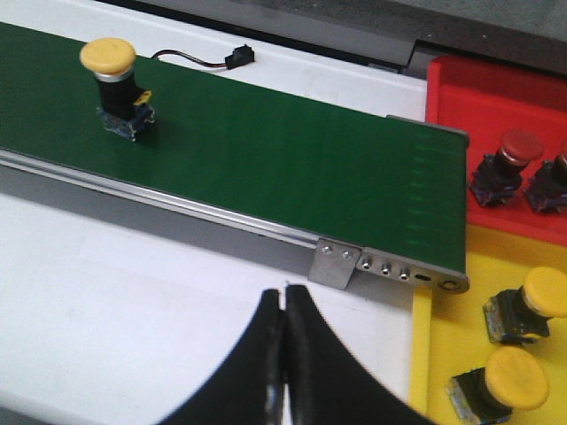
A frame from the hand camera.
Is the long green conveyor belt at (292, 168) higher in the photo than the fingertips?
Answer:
yes
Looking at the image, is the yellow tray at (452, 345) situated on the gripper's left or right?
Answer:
right
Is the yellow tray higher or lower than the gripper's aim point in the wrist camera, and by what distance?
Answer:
down by 0.164 meters
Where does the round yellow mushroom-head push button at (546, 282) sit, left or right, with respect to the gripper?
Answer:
right
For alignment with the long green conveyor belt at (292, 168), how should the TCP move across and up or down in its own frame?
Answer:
right by 0.009 meters; down by 0.031 meters
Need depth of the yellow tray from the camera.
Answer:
0.358 meters
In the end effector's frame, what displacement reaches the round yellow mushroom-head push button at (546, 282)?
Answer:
right by 0.188 meters; down by 0.092 meters; forward by 0.172 meters
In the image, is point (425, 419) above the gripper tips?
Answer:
no
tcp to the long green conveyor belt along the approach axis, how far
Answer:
0.256 meters
